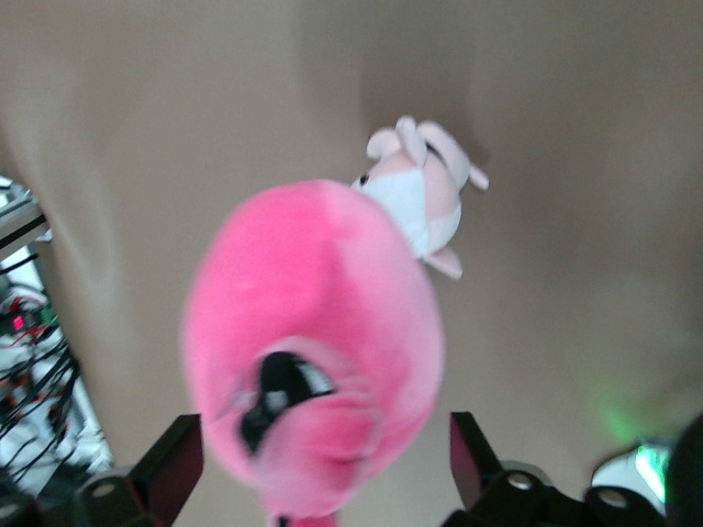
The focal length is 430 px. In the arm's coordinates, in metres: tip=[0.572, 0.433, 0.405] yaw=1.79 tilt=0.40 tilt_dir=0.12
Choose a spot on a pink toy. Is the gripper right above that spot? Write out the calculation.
Pink toy: pixel (313, 339)
Where the gripper would land: (326, 415)
Gap right in the picture ≈ -0.008 m
Gap up in the picture ≈ 0.014 m
Picture right, in the arm's axes = (cos(yaw), sin(yaw)) = (cos(1.79), sin(1.79)) = (-0.217, 0.976)
Picture up, in the arm's axes = (-sin(yaw), cos(yaw)) = (-0.976, -0.217)
Move = gap right · picture right + gap up · picture up = -0.008 · (-0.217, 0.976) + 0.014 · (-0.976, -0.217) = (-0.012, -0.011) m
New position = tip + move = (0.572, 0.433) + (-0.012, -0.011) = (0.560, 0.422) m
Length of the move = √((-0.012)² + (-0.011)²) = 0.016 m
Lined up (within 0.02 m)? 0.016 < 0.02, so yes
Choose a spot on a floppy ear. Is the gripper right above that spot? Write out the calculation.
Floppy ear: pixel (413, 143)
Where the gripper would land: (326, 415)
Gap right in the picture ≈ 0.056 m
Gap up in the picture ≈ 0.041 m
Picture right, in the arm's axes = (cos(yaw), sin(yaw)) = (cos(1.79), sin(1.79)) = (-0.217, 0.976)
Picture up, in the arm's axes = (-sin(yaw), cos(yaw)) = (-0.976, -0.217)
Move = gap right · picture right + gap up · picture up = 0.056 · (-0.217, 0.976) + 0.041 · (-0.976, -0.217) = (-0.052, 0.046) m
New position = tip + move = (0.572, 0.433) + (-0.052, 0.046) = (0.520, 0.479) m
Length of the move = √((-0.052)² + 0.046²) = 0.069 m
Lined up (within 0.02 m)? 0.069 ≥ 0.02, so no
